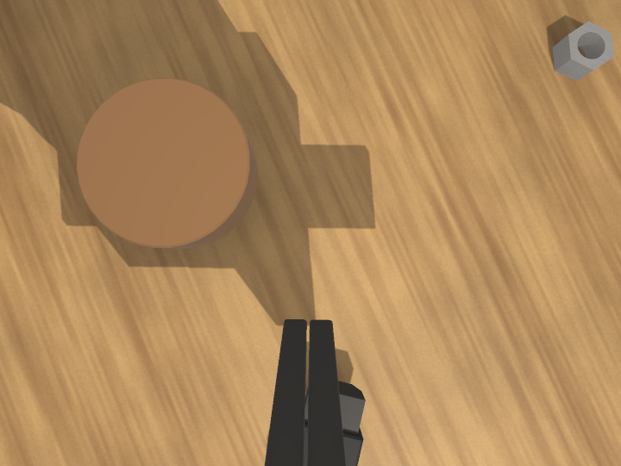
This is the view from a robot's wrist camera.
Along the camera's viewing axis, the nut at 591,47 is 0.133 metres out.
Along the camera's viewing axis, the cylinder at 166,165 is 0.111 metres out.
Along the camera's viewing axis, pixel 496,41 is 0.136 metres out.
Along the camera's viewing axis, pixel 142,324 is 0.128 metres out.
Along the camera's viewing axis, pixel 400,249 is 0.131 metres out.
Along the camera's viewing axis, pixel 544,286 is 0.131 metres out.
